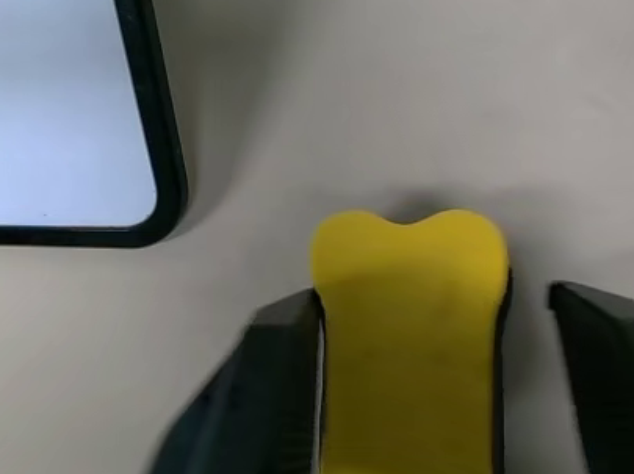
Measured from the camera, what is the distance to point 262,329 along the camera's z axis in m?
0.09

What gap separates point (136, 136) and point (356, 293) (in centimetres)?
4.6

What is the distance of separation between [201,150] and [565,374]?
8.1 centimetres

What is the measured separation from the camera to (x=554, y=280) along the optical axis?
0.369ft

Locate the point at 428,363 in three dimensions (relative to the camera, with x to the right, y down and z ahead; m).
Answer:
(0.018, 0.020, 0.097)

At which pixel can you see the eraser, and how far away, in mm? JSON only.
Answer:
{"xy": [412, 398], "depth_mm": 97}

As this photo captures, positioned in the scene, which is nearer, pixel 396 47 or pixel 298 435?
pixel 298 435

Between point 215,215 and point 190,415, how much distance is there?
55mm

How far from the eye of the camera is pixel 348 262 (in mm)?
100

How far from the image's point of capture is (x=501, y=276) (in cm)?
9.5

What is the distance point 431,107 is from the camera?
4.36 inches

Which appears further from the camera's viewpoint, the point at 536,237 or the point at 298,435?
the point at 536,237

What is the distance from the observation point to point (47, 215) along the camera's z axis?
0.12 m

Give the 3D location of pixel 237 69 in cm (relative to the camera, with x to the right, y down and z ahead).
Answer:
(-1.4, -3.0, 11.5)

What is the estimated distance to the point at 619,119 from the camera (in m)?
0.11

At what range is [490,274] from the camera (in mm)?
95
